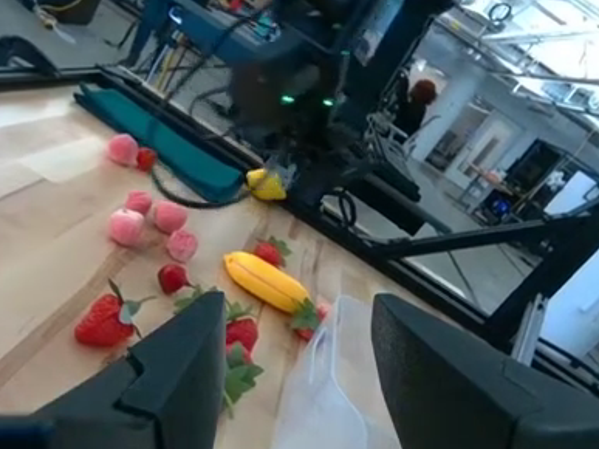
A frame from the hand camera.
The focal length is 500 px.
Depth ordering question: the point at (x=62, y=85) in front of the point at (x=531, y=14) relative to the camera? yes
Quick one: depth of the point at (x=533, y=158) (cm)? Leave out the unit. 392.6
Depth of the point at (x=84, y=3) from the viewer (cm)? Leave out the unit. 316.7
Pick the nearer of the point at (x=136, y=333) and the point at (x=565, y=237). point at (x=136, y=333)
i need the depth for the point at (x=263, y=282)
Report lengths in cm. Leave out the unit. 41.7
